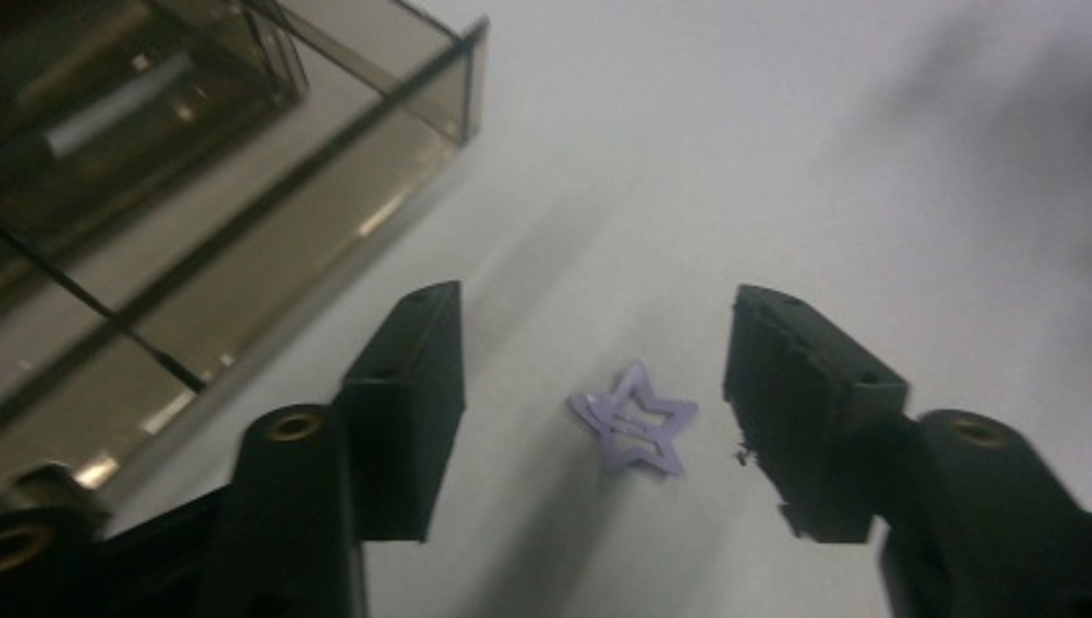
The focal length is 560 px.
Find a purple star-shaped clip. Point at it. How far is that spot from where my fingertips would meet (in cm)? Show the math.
Where the fingertips would meet: pixel (593, 346), depth: about 11.4 cm
Purple star-shaped clip: pixel (601, 408), depth: about 13.5 cm
Ahead = object depth - fingertip depth = 13.5 - 11.4 = 2.1 cm
Right of the fingertips: about 0.4 cm
Down from the fingertips: about 1.6 cm
Total distance = sqrt(ahead^2 + right^2 + down^2) = sqrt(2.1^2 + 0.4^2 + 1.6^2) = 2.7 cm
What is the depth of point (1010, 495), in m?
0.06
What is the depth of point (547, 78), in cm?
18.6
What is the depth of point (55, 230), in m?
0.13
